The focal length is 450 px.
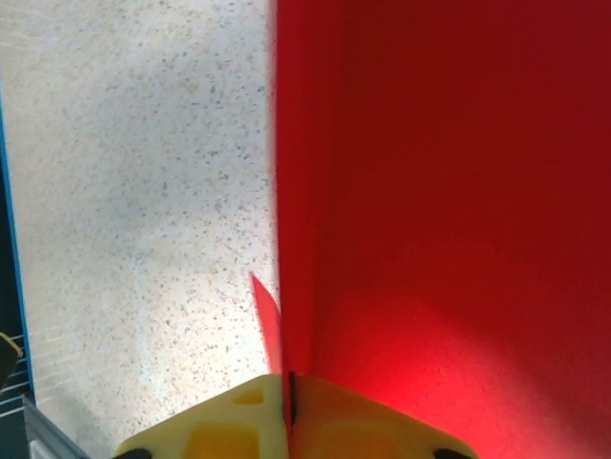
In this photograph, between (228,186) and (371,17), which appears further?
(228,186)

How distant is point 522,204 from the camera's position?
16.2 centimetres

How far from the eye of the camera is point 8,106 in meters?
0.560

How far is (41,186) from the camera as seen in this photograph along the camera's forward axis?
50.8 cm

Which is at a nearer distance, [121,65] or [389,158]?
[389,158]

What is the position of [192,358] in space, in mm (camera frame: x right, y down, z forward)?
(-83, 95, 327)

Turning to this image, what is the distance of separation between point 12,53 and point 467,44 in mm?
567

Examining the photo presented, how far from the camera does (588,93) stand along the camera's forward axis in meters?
0.149

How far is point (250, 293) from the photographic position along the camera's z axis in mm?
274

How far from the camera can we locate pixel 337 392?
81 millimetres

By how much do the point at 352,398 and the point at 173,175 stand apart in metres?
0.267

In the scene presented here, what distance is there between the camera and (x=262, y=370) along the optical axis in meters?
0.274

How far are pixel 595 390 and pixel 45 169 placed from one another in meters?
0.527

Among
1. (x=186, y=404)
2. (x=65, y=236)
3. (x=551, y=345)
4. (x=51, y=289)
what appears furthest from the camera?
(x=51, y=289)

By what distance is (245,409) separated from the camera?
0.245 feet

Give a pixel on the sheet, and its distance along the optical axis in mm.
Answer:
[468,182], 172 mm

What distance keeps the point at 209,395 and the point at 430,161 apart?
232 millimetres

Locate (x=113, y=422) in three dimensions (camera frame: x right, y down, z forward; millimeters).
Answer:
(-191, 192, 438)
